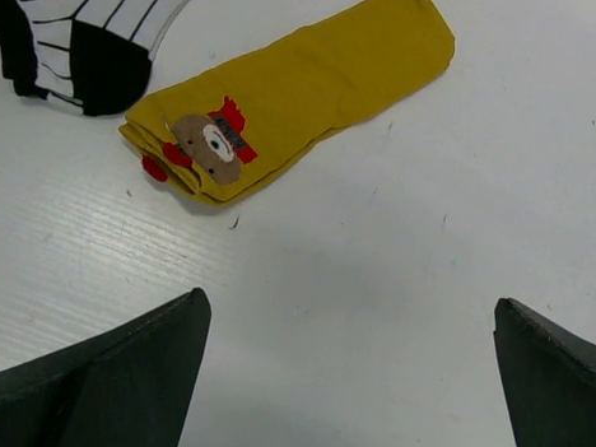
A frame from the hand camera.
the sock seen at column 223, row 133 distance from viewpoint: 33.9 cm
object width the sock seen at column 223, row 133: 7.7 cm
